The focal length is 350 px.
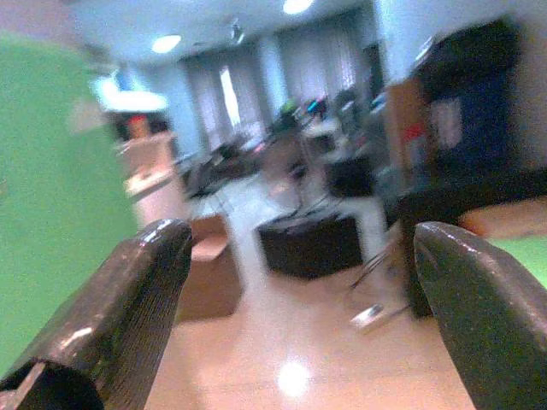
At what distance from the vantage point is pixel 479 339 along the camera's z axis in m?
0.073

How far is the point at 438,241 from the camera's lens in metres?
0.090

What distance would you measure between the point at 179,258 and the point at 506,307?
0.240ft

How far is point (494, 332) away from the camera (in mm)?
68

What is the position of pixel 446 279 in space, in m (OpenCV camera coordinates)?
(0.042, 0.018, 0.086)

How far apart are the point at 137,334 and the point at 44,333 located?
15 mm

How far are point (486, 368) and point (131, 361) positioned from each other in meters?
0.072

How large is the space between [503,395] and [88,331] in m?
0.077

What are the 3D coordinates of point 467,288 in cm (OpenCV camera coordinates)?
(4.2, 1.8, 7.7)

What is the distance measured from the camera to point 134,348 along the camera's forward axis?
67 mm

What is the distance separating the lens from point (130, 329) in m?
0.064

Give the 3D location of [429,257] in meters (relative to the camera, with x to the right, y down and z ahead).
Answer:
(0.041, 0.013, 0.094)

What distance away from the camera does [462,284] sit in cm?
7.9

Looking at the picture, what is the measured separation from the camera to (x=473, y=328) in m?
0.075

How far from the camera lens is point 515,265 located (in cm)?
7.2

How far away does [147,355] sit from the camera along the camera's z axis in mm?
73

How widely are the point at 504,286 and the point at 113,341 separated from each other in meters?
0.074
